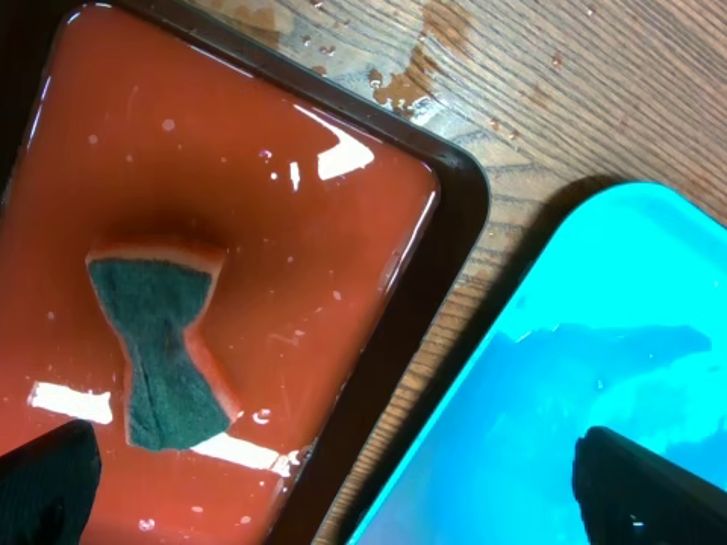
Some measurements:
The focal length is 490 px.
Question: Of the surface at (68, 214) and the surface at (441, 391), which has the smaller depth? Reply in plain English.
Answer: It looks like the surface at (68, 214) is nearer.

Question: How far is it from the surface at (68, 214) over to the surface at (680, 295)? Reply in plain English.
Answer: Around 324 mm, point to point.

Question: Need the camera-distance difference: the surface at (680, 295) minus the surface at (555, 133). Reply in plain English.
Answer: By about 46 mm.

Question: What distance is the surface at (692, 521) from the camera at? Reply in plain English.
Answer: Depth: 68 mm.

